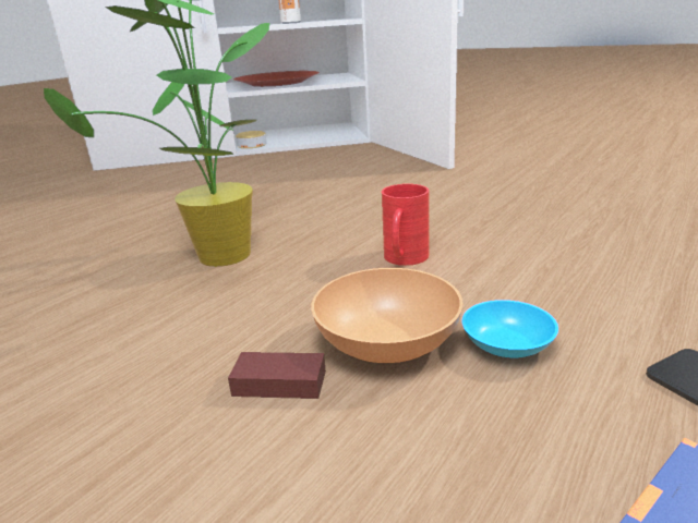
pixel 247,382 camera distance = 51 centimetres
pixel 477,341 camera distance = 54 centimetres
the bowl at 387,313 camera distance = 63 centimetres
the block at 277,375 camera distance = 51 centimetres
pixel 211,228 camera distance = 77 centimetres
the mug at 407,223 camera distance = 74 centimetres
